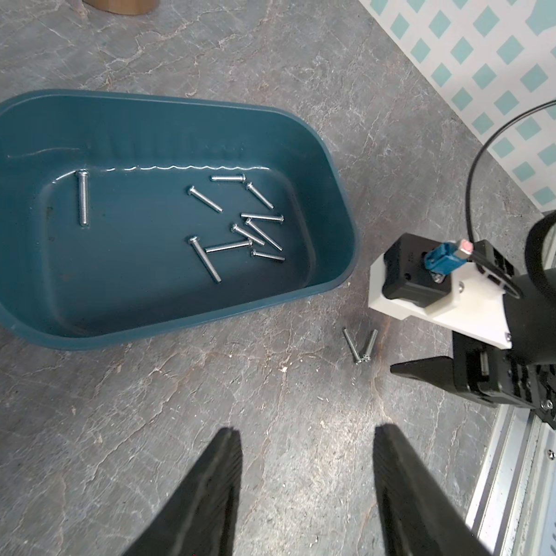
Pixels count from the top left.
In the wrist camera image, the vertical offset of the screw near x=192, y=190 from the gripper's pointing line is 2 cm up.
The dark teal plastic storage box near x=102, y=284 is located 20 cm from the end effector's fingertips.
The forward offset of the screw near x=192, y=190 from the gripper's fingertips along the tool axis is 22 cm.
To be in line with the screw near x=192, y=190, the fingertips should slide 10 cm to the left.
